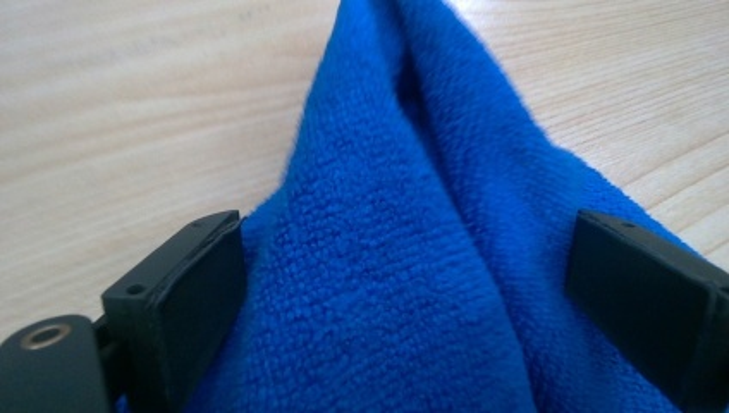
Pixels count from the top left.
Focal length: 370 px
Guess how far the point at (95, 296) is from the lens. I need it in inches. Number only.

4.3

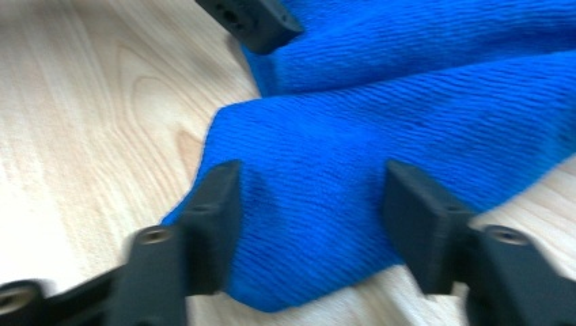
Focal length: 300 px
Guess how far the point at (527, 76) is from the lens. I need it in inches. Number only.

4.3

